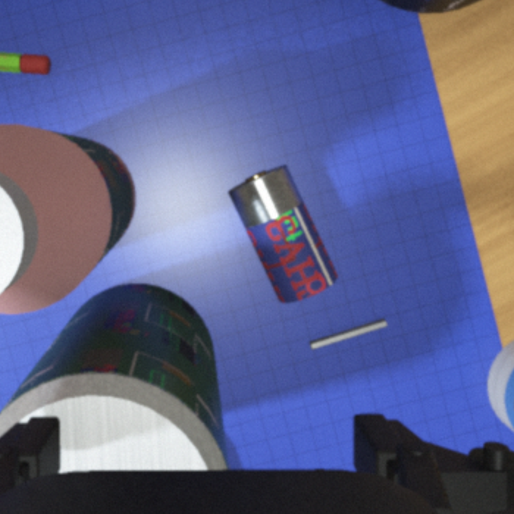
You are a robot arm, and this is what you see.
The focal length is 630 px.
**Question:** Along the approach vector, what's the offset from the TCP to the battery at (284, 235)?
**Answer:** around 10.3 centimeters

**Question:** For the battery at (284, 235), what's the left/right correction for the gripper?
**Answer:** 3.1 centimeters right

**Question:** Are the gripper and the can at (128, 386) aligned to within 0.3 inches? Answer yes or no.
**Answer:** no

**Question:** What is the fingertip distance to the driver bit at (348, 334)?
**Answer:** around 14.1 centimeters

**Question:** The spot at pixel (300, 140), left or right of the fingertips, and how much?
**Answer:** 4.1 centimeters right

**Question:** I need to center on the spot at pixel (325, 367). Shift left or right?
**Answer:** right

